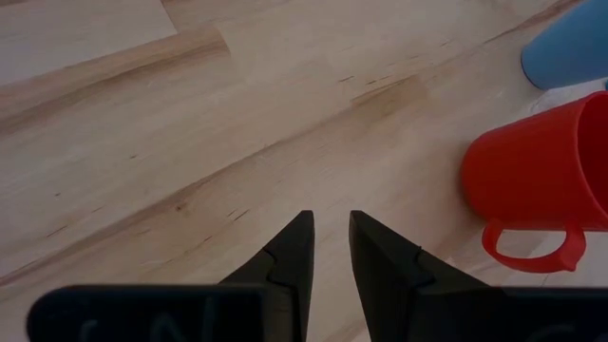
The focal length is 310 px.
If I tell the robot to shift its gripper leftward in the camera frame, will that help it reach the handle? Answer: no
Calling sorted(objects, key=lambda o: o.y) on pixel coordinates with y pointing down, which is last, the light blue cup at (x=564, y=56) or the red cup at (x=535, y=170)? Answer: the red cup
Which is nearer to bumping into the top border of the picture: the handle or the red cup at (x=535, y=170)? Answer: the red cup
